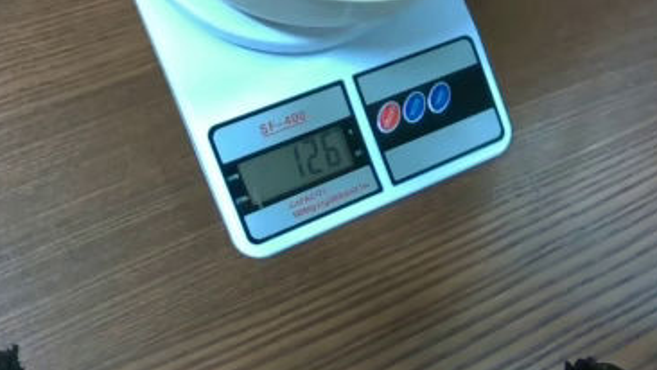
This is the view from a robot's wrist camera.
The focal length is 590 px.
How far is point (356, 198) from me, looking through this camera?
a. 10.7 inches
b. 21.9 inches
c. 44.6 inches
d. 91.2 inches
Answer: a.
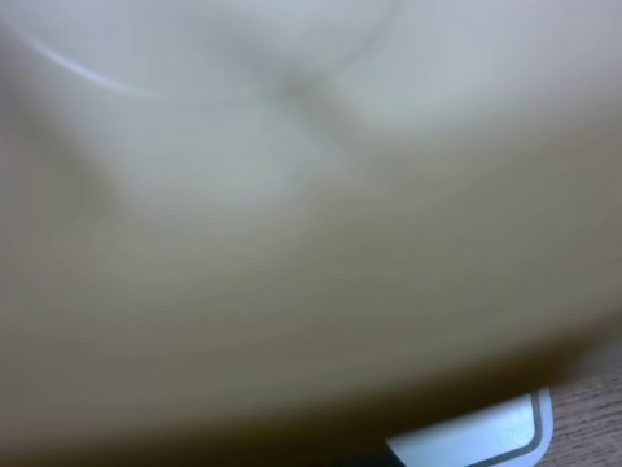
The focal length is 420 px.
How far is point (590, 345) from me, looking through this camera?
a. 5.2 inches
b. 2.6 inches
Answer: a.
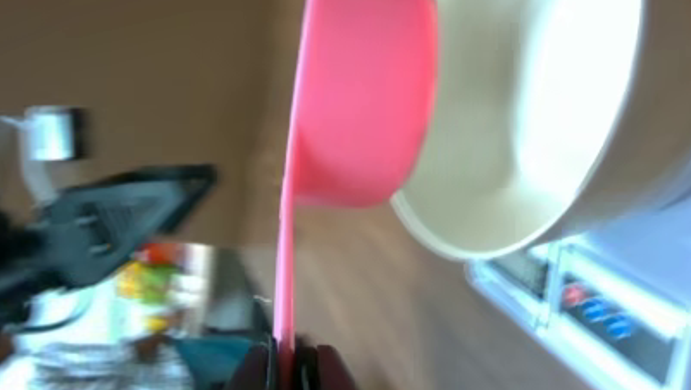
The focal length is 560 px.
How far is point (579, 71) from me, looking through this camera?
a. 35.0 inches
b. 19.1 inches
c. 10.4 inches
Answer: c.
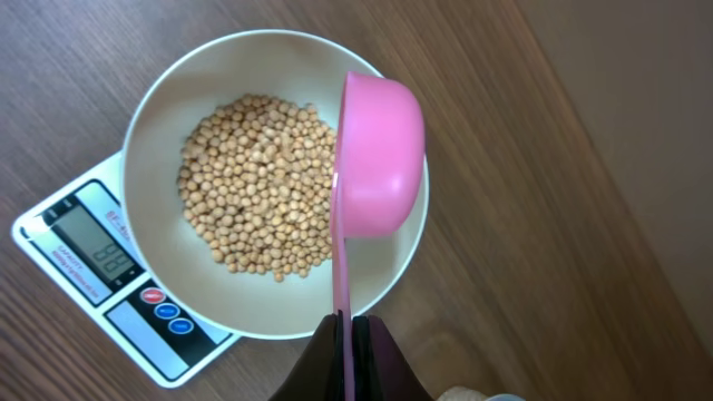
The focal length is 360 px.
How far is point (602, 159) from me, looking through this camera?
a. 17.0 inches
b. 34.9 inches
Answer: a.
